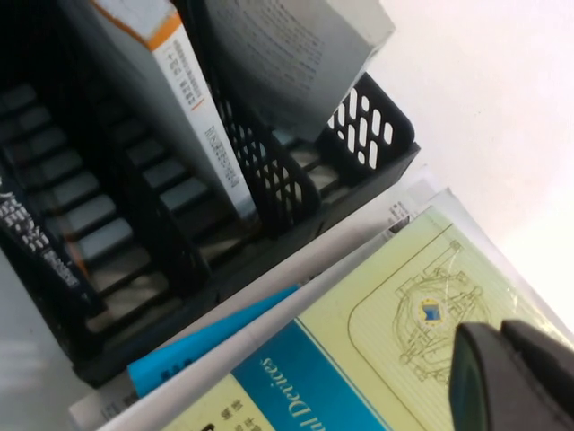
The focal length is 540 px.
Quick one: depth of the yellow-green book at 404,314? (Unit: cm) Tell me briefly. The z-distance from the camera to the yellow-green book at 404,314 is 32.5 cm.
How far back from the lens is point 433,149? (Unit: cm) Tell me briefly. In camera coordinates, point 433,149 has a depth of 51.5 cm.
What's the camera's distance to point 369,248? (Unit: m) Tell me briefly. Point 369,248 is at a depth of 0.357 m.
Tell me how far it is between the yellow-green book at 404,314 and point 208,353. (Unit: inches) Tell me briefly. The Euclidean distance from the yellow-green book at 404,314 to point 208,353 measures 4.6 in.
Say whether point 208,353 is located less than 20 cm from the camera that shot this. no
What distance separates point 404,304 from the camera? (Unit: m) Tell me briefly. From the viewpoint of this photo, point 404,304 is 0.328 m away.
